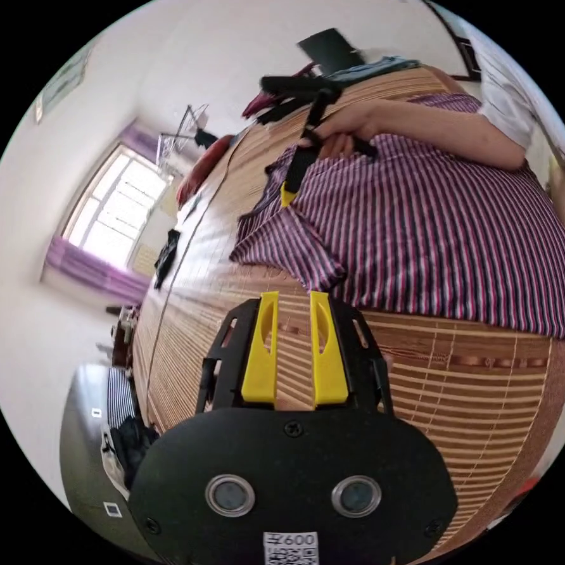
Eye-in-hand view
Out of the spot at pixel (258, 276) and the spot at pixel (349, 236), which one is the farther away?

The spot at pixel (258, 276)

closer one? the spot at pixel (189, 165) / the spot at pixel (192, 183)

The spot at pixel (192, 183)

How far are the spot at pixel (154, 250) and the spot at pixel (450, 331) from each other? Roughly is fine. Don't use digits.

Two hundred four inches

